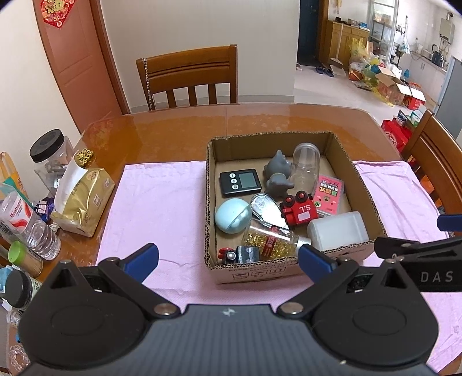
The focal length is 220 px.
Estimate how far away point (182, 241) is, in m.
0.342
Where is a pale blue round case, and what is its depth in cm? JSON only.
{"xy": [232, 215], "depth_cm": 32.2}
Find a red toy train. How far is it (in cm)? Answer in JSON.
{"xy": [299, 209], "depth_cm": 31.2}
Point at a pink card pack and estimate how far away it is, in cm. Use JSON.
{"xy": [331, 195], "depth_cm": 34.5}
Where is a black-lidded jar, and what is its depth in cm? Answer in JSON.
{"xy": [50, 156], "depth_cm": 32.5}
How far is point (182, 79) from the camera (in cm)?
73.8
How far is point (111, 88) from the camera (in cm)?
174.5
